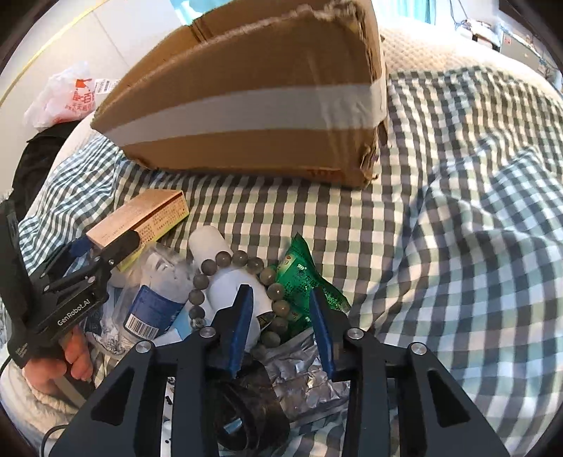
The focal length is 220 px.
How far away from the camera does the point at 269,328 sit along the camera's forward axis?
0.452 ft

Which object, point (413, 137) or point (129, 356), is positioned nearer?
point (129, 356)

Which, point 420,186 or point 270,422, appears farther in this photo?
point 420,186

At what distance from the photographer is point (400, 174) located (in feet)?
0.58

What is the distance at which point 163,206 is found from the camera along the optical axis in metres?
0.19

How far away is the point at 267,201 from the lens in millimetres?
200

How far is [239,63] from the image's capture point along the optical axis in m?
0.07

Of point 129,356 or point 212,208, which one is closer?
point 129,356

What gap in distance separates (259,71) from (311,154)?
0.07 meters

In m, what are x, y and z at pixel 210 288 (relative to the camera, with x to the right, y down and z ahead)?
(-0.055, 0.040, 0.159)

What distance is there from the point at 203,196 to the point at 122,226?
95 mm

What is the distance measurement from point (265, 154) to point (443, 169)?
17.2 centimetres

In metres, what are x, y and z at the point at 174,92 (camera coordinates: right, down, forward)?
(-0.065, -0.087, 0.098)

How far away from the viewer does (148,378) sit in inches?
1.90

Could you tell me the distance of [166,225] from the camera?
0.20 meters

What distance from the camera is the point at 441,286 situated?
0.12 metres

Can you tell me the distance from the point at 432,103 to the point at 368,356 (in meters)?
0.28

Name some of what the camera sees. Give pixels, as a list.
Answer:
- bead bracelet [272, 291]
